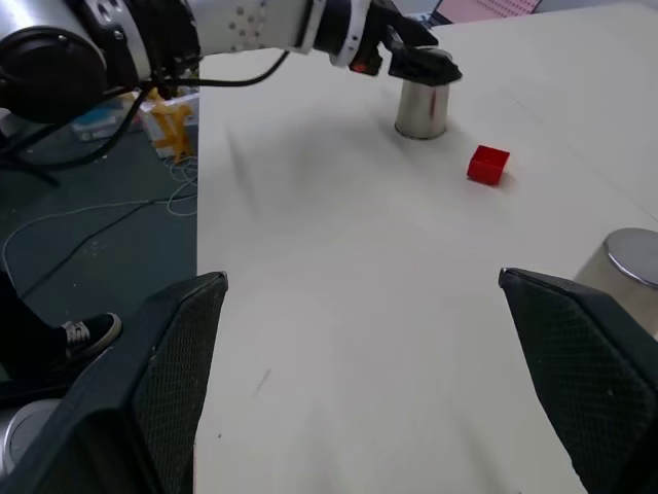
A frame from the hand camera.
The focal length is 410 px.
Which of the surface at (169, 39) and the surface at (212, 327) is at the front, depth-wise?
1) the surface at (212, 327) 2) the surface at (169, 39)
1) the surface at (212, 327)
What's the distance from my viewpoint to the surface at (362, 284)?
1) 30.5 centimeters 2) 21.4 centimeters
1) 30.5 centimeters
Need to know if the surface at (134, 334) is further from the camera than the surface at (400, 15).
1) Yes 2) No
2) No
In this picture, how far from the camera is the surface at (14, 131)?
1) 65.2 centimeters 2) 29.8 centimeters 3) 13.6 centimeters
2) 29.8 centimeters
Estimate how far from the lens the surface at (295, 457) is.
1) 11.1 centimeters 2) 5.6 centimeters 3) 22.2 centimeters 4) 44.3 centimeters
3) 22.2 centimeters
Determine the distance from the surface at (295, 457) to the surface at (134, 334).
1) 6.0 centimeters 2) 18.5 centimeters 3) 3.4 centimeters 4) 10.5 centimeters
2) 18.5 centimeters
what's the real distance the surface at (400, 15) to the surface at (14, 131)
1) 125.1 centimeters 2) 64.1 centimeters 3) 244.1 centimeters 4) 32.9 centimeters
4) 32.9 centimeters
